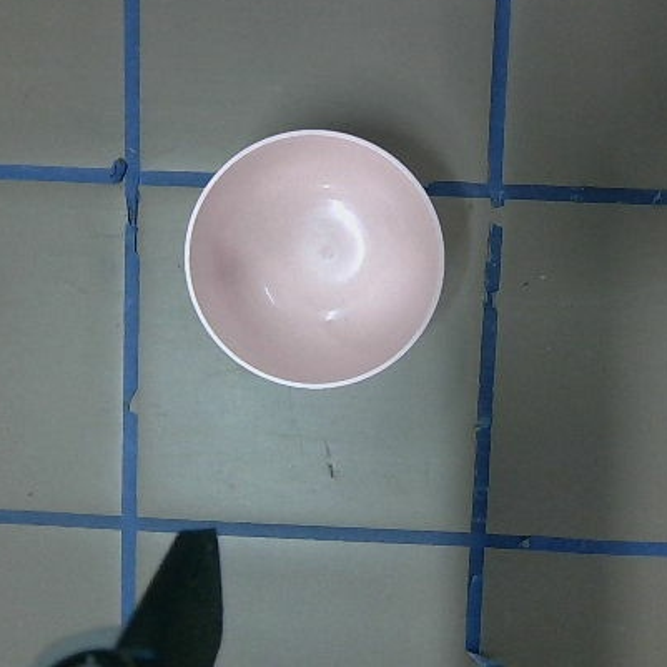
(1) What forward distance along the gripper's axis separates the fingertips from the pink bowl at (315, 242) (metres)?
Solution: 0.348 meters.
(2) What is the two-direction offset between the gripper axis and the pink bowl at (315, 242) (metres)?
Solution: 0.061 meters to the left, 0.040 meters up.
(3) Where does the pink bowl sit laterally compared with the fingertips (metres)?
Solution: 0.061 meters to the left.
